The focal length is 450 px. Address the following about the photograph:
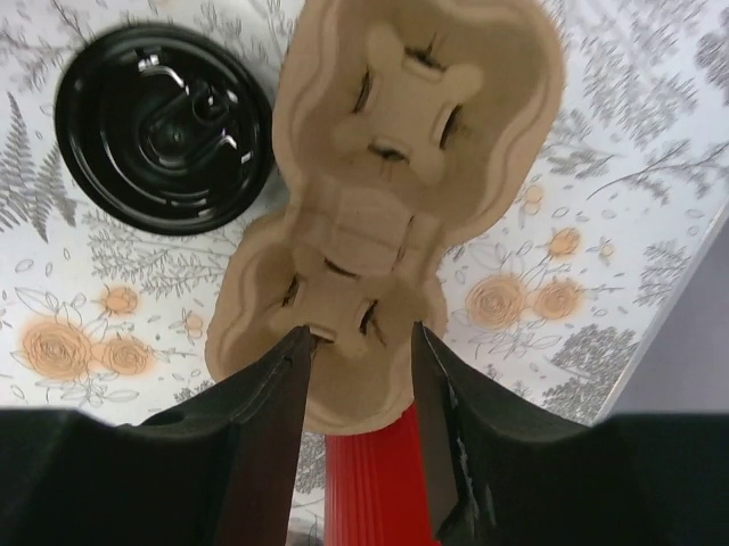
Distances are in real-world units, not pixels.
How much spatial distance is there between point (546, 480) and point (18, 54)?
289 mm

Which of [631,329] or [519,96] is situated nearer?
[519,96]

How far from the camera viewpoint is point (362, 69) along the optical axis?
0.197 m

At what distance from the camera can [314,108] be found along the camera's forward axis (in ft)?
0.575

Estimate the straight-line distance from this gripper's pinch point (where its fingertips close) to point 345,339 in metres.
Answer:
0.104

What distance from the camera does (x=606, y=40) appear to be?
0.235 meters

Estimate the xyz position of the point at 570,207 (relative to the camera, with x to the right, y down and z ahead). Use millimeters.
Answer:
(123, -42, 268)

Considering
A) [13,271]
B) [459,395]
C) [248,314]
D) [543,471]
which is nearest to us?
[543,471]

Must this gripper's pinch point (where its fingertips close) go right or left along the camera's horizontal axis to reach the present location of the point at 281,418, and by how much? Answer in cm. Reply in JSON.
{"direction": "left", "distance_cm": 1.7}

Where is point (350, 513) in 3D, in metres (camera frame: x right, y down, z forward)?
(-0.007, 0.120, 0.226)

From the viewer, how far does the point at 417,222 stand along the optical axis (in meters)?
0.193

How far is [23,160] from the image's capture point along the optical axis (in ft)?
0.778

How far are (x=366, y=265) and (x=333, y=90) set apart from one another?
2.89 inches

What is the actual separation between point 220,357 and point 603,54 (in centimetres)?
25.4

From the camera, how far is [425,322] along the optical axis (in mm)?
207

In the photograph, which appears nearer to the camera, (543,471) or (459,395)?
(543,471)

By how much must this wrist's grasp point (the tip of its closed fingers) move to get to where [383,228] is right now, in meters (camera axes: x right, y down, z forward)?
(0.009, -0.040, 0.043)

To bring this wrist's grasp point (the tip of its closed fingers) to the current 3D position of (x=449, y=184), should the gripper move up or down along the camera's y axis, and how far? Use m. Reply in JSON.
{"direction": "up", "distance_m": 0.063}

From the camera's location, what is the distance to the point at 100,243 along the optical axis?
0.842ft

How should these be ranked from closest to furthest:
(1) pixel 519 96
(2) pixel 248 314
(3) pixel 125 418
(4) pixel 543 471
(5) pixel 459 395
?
(4) pixel 543 471 < (5) pixel 459 395 < (1) pixel 519 96 < (2) pixel 248 314 < (3) pixel 125 418

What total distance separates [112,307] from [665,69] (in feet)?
1.138

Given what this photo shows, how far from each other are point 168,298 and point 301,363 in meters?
0.176

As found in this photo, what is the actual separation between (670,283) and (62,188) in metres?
0.375

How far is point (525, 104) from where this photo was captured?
7.02 inches

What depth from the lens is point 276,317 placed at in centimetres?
23.6

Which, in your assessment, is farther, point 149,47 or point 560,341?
point 560,341

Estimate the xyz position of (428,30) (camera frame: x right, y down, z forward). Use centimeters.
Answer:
(2.6, -10.1, 18.1)
